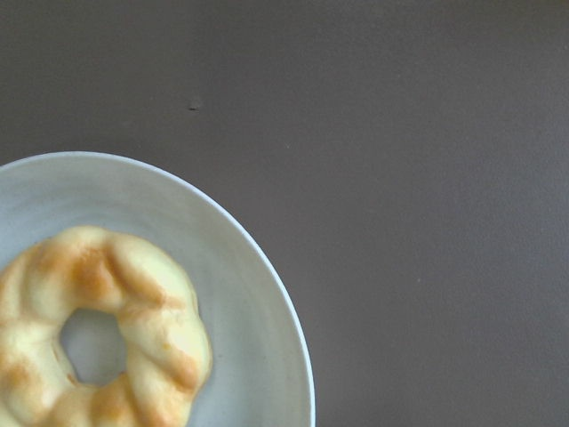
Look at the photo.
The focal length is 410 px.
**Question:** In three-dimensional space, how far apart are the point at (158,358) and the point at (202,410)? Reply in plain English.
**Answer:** Estimated: 0.040 m.

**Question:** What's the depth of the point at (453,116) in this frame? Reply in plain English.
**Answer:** The camera is 0.173 m from the point at (453,116).

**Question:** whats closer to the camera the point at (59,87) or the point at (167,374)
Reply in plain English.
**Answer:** It's the point at (167,374).

